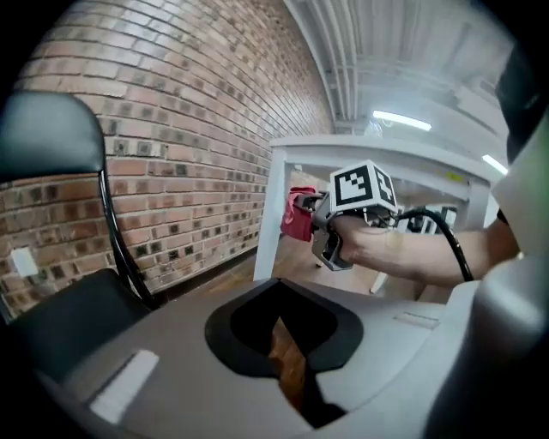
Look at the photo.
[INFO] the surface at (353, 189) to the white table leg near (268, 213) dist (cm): 28.9
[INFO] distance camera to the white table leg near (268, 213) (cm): 41.3
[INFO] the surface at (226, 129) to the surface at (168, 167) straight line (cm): 32.3
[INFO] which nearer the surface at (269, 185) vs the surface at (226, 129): surface at (269, 185)
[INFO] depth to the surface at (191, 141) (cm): 41.3
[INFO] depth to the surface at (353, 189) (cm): 15.5
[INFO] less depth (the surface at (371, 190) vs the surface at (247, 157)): surface at (371, 190)
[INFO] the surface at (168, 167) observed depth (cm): 37.2
